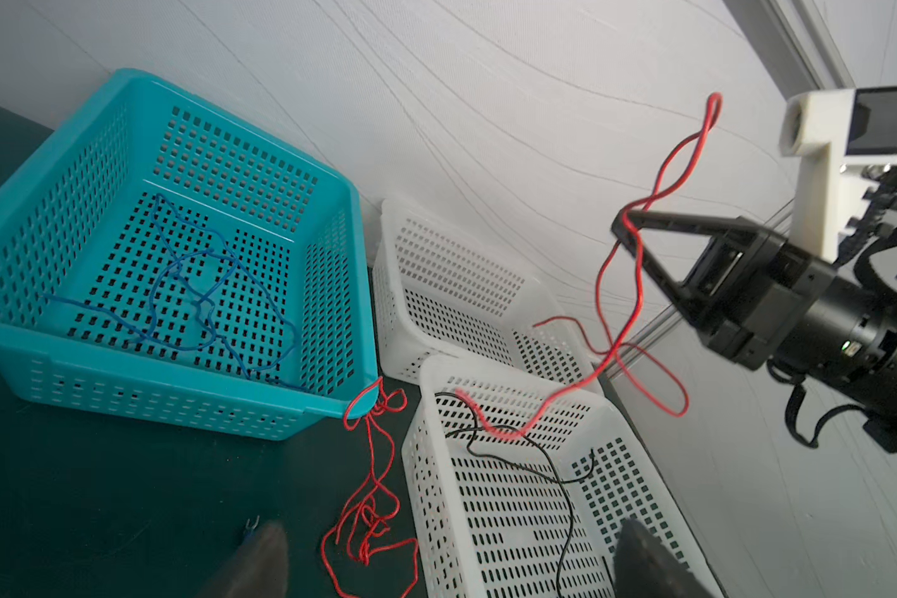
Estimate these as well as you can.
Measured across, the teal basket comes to 10.5 inches.
